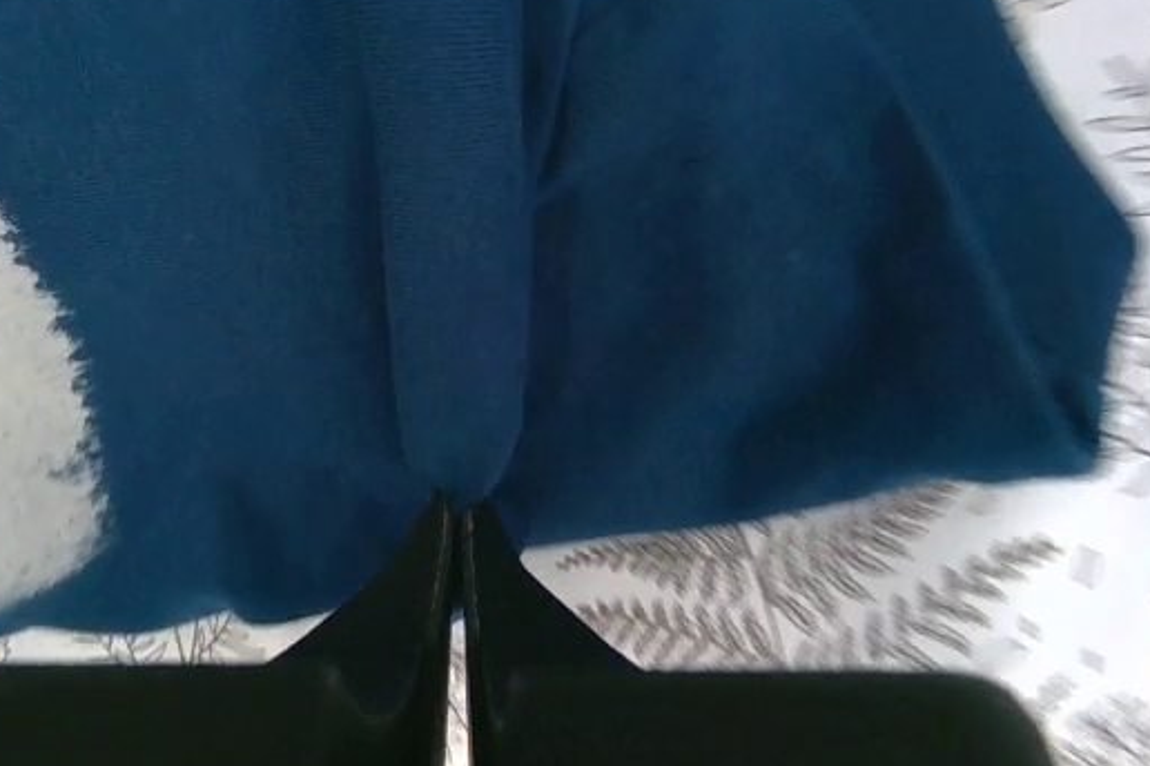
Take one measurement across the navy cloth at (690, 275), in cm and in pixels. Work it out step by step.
Physical size ≈ 18.6 cm
Edge pixels: (39, 275), (1126, 275)
Size in pixels = 1126 − 39 = 1087 px
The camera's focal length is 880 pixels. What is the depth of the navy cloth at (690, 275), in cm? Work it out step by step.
Depth = focal length × physical size / size in pixels = 880 × 18.6 / 1087 = 15.1 cm
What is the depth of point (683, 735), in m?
0.033
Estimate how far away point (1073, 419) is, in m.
0.148
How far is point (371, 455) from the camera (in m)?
0.154
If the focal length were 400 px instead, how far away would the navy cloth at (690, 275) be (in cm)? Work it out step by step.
Depth = focal length × physical size / size in pixels = 400 × 18.6 / 1087 = 6.8 cm
